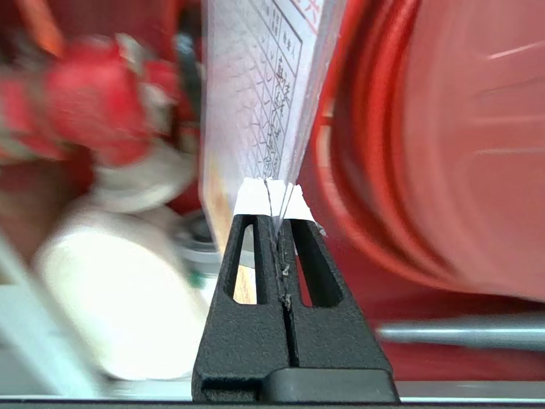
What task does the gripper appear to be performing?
The gripper appears to be grasping or handling a sheet or card that bears a printed table with handwritten marks.

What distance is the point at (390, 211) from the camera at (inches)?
about 13 in

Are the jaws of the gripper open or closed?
The jaws of the gripper are closed, with their tips together.

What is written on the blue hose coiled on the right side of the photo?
The coiled hose-like object on the right is red rather than blue, and no writing can be made out on it.

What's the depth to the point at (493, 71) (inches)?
about 10 in

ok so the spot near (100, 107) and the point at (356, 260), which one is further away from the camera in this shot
the point at (356, 260)

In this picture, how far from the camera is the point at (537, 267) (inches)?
about 13 in

